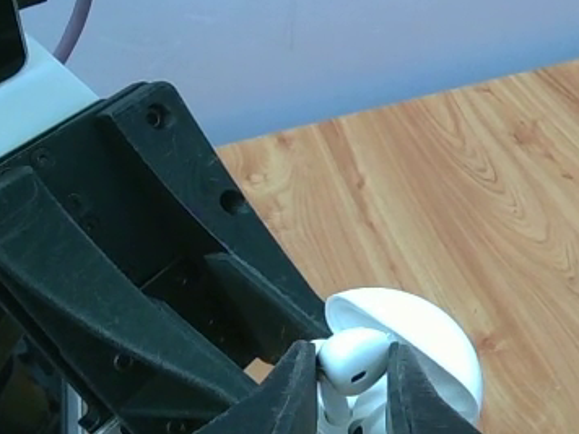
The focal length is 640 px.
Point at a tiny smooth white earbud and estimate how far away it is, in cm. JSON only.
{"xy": [355, 355], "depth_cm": 13.9}
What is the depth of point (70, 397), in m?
0.44
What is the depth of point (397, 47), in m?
0.66
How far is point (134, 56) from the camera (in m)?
0.58
